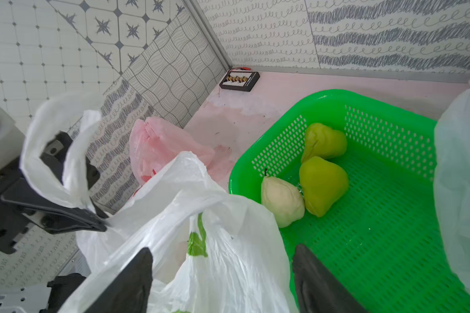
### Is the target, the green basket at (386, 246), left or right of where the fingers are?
right

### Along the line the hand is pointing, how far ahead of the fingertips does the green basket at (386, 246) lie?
13.0 cm

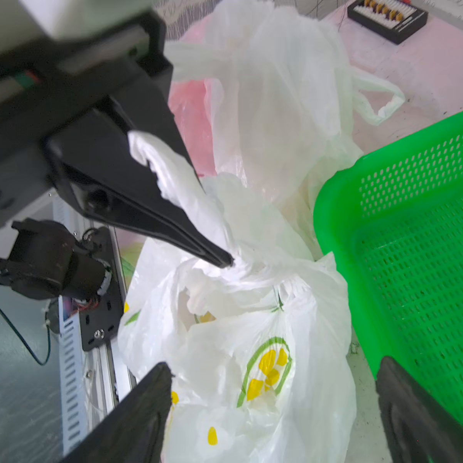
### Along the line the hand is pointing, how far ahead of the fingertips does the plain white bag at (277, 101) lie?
17.6 cm

